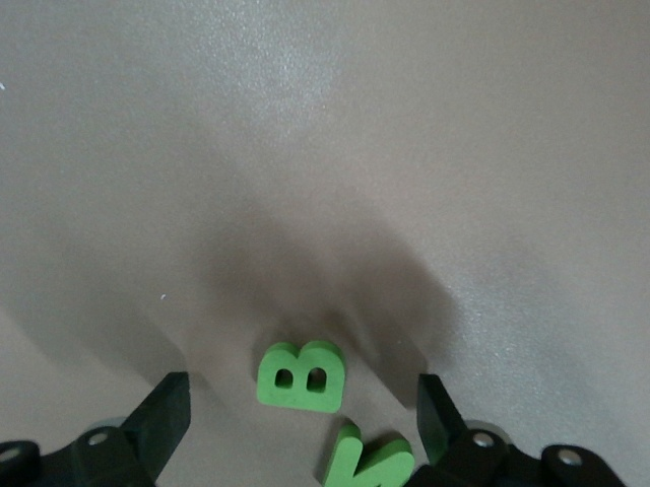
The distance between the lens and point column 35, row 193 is 14.0 centimetres.
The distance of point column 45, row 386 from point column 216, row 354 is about 7.1 centimetres.
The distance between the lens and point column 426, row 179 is 13.6 centimetres.
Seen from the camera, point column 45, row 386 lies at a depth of 15.4 centimetres.
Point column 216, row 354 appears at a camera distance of 15.0 centimetres.
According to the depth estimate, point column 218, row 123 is 13.4 centimetres from the camera.
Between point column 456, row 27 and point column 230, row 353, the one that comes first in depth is point column 456, row 27.
